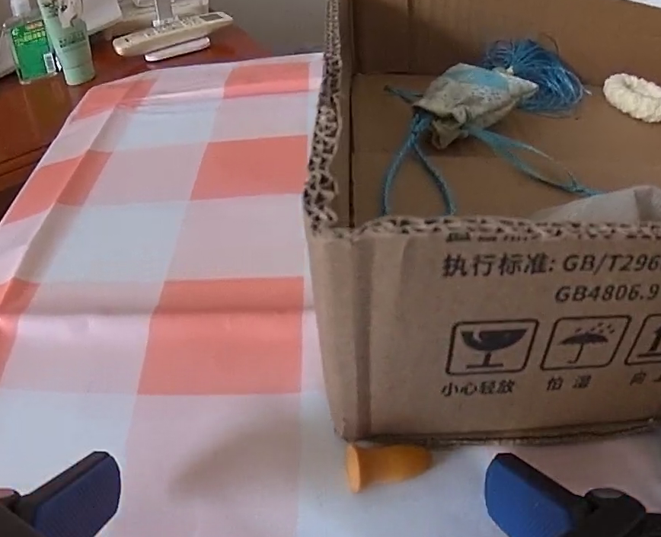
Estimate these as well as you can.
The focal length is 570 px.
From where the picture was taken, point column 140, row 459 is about 16.2cm away.
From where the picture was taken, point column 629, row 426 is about 15.4cm away.
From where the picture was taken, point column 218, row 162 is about 29.1cm away.
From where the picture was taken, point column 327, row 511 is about 14.8cm away.
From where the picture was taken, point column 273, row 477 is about 15.7cm away.
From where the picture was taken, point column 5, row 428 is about 16.8cm away.
